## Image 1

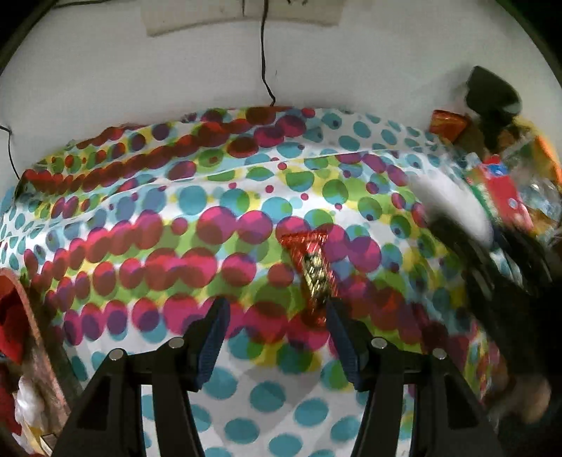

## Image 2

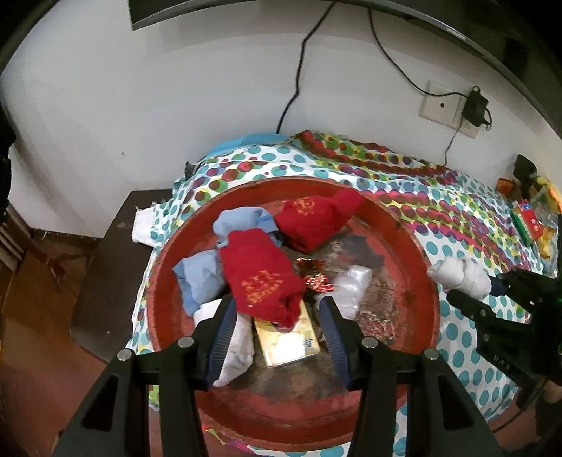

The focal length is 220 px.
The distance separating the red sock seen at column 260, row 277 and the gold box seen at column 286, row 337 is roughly seven centimetres.
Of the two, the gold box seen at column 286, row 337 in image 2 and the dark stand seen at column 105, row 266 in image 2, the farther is the dark stand.
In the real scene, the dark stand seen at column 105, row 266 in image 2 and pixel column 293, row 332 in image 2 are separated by fifty-two centimetres, point to point.
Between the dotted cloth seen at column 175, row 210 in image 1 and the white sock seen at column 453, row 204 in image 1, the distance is twenty-one centimetres.
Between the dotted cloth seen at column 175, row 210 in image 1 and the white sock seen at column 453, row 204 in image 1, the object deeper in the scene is the dotted cloth.
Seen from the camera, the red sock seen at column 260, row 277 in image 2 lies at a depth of seventeen centimetres.
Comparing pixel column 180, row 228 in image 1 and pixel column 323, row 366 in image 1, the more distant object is pixel column 180, row 228 in image 1.
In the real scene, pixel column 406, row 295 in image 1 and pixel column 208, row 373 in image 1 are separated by sixteen centimetres, point to point.
